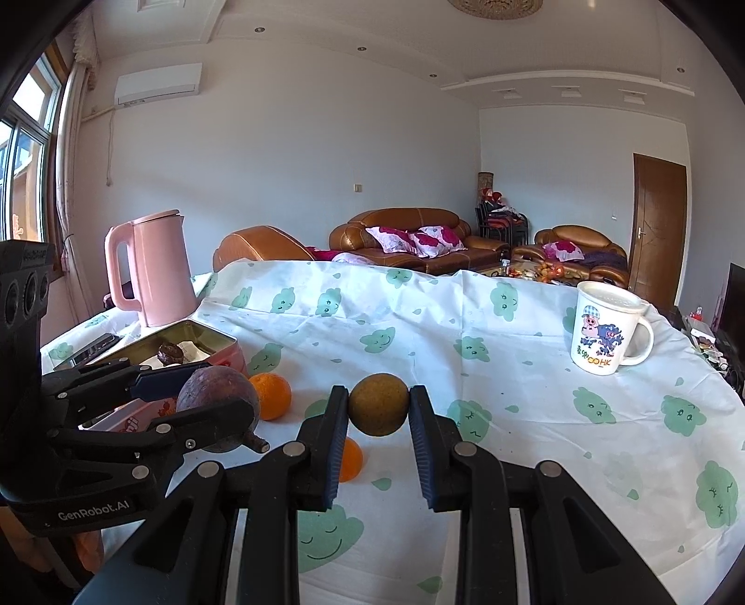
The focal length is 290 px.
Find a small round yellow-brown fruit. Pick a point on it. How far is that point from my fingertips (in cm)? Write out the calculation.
Where the fingertips would meet: pixel (378, 399), depth ≈ 12.9 cm
Small round yellow-brown fruit: pixel (378, 399), depth ≈ 11.1 cm
Ahead = object depth − fingertip depth = 11.1 − 12.9 = -1.8 cm
Right of the fingertips ≈ 0.0 cm
Down from the fingertips ≈ -0.5 cm
Distance = √(ahead² + right² + down²) = √((-1.8)² + 0.0² + (-0.5)²) = 1.9 cm
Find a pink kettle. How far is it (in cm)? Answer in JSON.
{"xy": [153, 238], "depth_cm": 39.4}
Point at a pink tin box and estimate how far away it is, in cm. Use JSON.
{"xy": [190, 330], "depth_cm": 34.9}
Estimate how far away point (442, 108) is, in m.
3.25
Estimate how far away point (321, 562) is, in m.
0.12
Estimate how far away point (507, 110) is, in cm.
333.2
